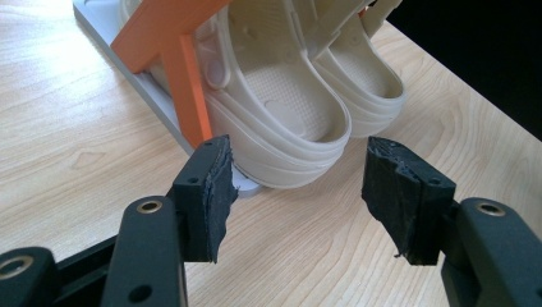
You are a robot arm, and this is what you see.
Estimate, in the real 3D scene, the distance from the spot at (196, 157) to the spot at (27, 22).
~10.4 inches
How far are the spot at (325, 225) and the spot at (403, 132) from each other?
roughly 7.6 inches
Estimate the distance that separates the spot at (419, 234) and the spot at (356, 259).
6.1 inches or so.
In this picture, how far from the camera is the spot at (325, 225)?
Roughly 8.8 inches.
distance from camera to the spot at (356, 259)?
8.5 inches or so.
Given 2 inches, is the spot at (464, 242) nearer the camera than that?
no
